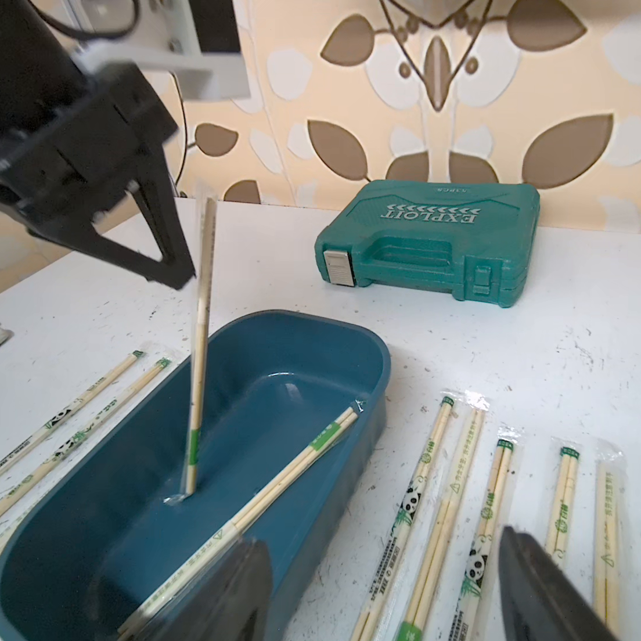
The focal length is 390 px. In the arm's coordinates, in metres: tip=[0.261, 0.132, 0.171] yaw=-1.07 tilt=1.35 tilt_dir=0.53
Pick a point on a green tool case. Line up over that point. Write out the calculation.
Green tool case: pixel (447, 238)
Going straight down, the gripper lands: below the image
Offset right in the image ≈ 0.064 m
Offset up in the image ≈ 0.362 m
Image right, in the arm's axes = (cos(yaw), sin(yaw)) = (cos(-1.07), sin(-1.07)) = (0.480, -0.877)
Image up, in the arm's axes = (-sin(yaw), cos(yaw)) = (0.877, 0.480)
Move = offset right · image right + offset up · image up = 0.064 · (0.480, -0.877) + 0.362 · (0.877, 0.480) = (0.348, 0.118) m
Target = tip + move = (0.261, 0.132) + (0.348, 0.118) = (0.609, 0.250) m
Distance to move = √(0.348² + 0.118²) = 0.367 m
Lined up before the move (within 0.02 m)? 0.367 ≥ 0.02, so no
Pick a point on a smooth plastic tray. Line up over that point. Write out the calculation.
Smooth plastic tray: pixel (98, 543)
Going straight down, the gripper lands: below the image
Offset right in the image ≈ -0.215 m
Offset up in the image ≈ 0.085 m
Image right, in the arm's axes = (cos(yaw), sin(yaw)) = (cos(-1.07), sin(-1.07)) = (0.480, -0.877)
Image up, in the arm's axes = (-sin(yaw), cos(yaw)) = (0.877, 0.480)
Move = offset right · image right + offset up · image up = -0.215 · (0.480, -0.877) + 0.085 · (0.877, 0.480) = (-0.029, 0.229) m
Target = tip + move = (0.261, 0.132) + (-0.029, 0.229) = (0.232, 0.361) m
Distance to move = √((-0.029)² + 0.229²) = 0.231 m
Lined up before the move (within 0.02 m)? 0.231 ≥ 0.02, so no
